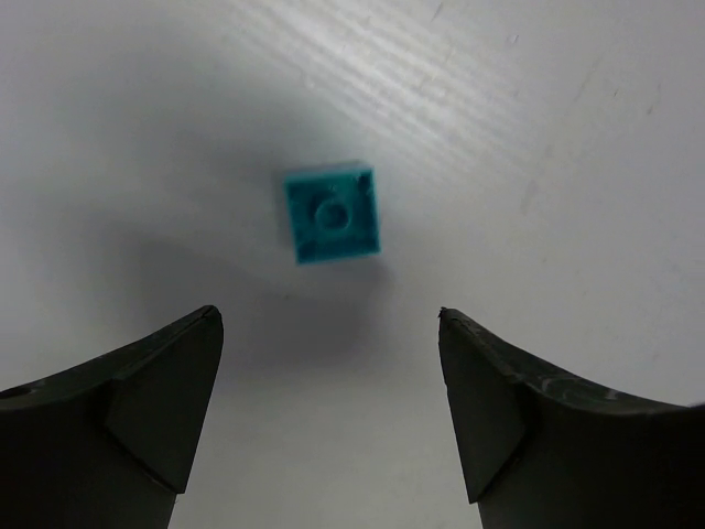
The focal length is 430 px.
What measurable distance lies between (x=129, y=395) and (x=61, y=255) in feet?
0.384

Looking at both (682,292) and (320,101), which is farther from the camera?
(682,292)

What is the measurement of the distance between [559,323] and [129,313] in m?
0.199

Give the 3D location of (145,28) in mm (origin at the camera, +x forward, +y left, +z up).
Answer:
(148, 68, 83)

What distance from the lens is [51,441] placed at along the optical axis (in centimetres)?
6.3

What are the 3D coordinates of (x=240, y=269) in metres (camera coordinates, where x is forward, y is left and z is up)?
(0.183, 0.044, 0.000)

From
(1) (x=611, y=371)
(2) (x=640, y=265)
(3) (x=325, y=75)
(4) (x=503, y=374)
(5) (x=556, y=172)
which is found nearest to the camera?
(4) (x=503, y=374)

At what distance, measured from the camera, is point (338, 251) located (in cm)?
16.3

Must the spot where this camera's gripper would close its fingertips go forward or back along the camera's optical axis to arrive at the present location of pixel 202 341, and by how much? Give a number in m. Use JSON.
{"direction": "back", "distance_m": 0.022}

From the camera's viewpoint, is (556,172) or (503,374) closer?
(503,374)

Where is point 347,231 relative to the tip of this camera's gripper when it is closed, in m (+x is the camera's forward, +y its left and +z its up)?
(0.010, -0.007, 0.030)

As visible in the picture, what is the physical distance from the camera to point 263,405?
0.686 ft

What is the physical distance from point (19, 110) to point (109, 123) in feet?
0.100

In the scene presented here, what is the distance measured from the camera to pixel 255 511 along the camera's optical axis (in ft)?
0.768

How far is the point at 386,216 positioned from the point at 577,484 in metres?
0.132

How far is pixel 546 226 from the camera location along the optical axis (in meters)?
0.191

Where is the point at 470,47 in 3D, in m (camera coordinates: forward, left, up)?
(0.161, -0.047, 0.083)

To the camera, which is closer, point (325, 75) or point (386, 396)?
point (325, 75)

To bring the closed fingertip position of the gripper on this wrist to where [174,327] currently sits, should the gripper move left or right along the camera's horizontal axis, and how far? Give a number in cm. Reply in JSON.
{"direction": "left", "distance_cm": 4.1}

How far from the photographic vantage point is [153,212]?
0.559 ft

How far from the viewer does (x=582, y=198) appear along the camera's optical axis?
18.8 cm

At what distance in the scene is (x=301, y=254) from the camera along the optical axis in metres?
0.163

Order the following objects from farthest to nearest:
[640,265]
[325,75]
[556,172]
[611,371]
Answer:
[611,371], [640,265], [556,172], [325,75]

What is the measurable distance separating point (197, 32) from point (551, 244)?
0.167 meters

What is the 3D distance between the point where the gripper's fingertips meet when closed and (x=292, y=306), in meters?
0.046

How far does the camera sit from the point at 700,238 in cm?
20.1

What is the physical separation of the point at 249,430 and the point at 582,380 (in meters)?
0.170
